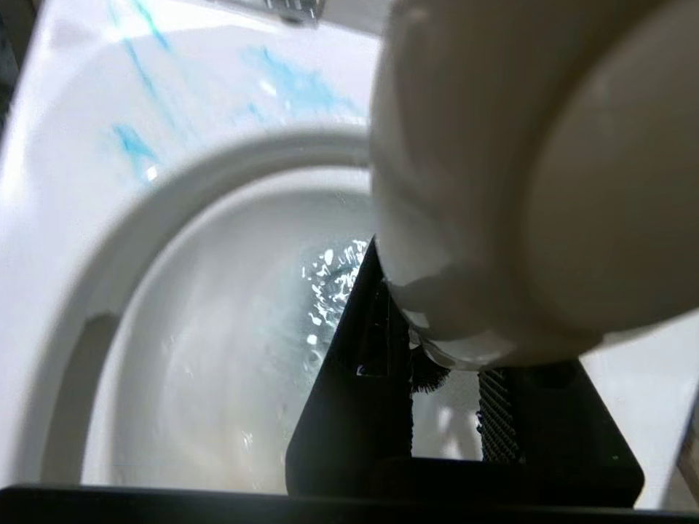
> What's the depth to the surface at column 629, row 375 in millimetres?
~232 millimetres.
> Is the separation between the surface at column 317, row 207 and the camera under 800 millimetres? (yes/no)
Yes.
> Which would the camera see as farther away: the surface at column 193, row 164 or the surface at column 445, row 414?
The surface at column 445, row 414.
> Who is nearer to the camera, the surface at column 326, row 309 or the surface at column 165, row 290?
The surface at column 165, row 290.
